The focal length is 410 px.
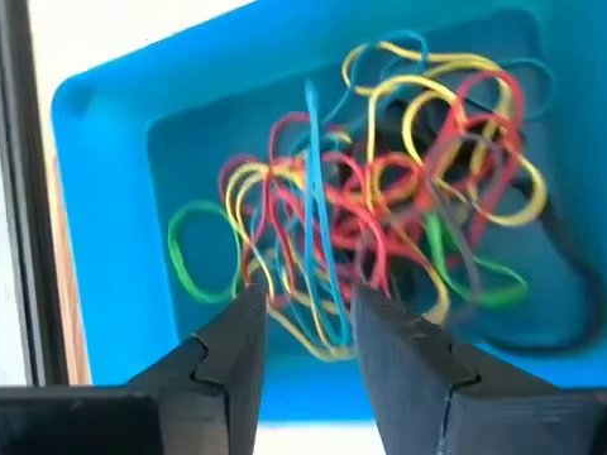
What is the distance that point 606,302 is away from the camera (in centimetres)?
19.3

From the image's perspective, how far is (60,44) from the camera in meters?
0.301

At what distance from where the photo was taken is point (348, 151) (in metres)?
0.197

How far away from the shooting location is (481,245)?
0.693 ft

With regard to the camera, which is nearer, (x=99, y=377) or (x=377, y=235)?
(x=377, y=235)

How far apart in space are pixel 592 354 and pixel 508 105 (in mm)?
116

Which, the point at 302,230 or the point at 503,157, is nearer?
the point at 503,157

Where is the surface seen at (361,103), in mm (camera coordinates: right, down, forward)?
(30, -67, 224)

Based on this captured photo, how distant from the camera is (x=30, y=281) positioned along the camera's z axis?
0.944 ft

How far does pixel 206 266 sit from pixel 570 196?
0.662 feet

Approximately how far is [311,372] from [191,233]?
4.55 inches

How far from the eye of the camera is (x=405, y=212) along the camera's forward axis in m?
0.189

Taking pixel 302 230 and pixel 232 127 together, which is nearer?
pixel 302 230

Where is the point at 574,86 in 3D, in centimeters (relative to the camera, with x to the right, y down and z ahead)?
(11.9, -6.2, 18.9)

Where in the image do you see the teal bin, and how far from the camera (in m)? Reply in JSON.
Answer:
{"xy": [106, 215], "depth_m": 0.235}

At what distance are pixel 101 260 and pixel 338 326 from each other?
5.50 inches

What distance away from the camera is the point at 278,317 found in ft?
0.799

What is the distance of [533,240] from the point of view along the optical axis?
0.206 meters
